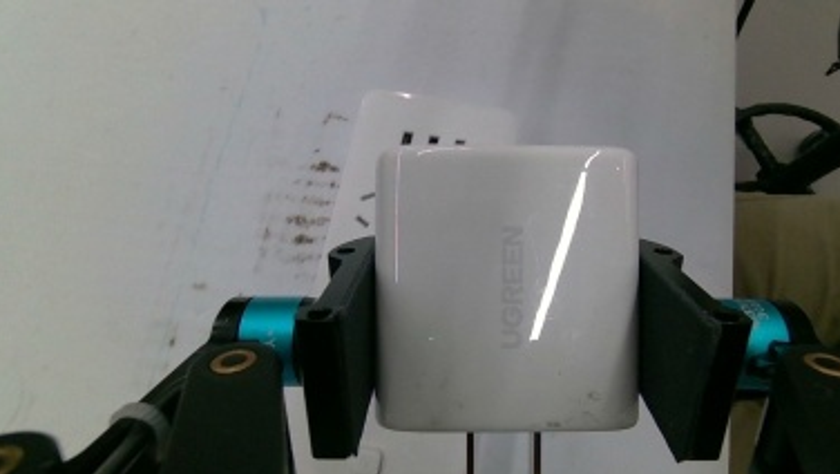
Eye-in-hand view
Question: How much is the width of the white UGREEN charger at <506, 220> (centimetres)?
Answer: 5.1 centimetres.

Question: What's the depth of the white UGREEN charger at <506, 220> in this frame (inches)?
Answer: 3.7 inches.

